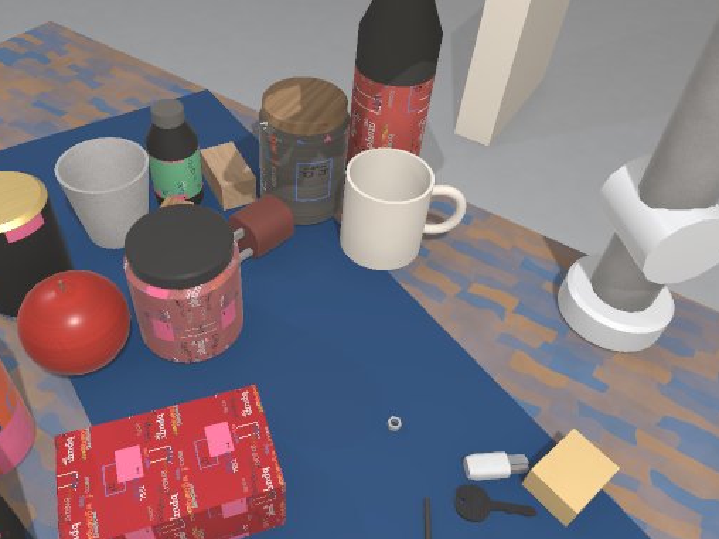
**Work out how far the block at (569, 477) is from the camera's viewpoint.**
0.459 m

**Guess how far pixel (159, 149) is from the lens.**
0.583 m

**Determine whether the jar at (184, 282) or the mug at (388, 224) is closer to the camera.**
The jar

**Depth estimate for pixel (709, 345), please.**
0.589 m

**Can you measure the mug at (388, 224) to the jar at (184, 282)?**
0.198 m

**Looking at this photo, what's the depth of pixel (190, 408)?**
0.422 m

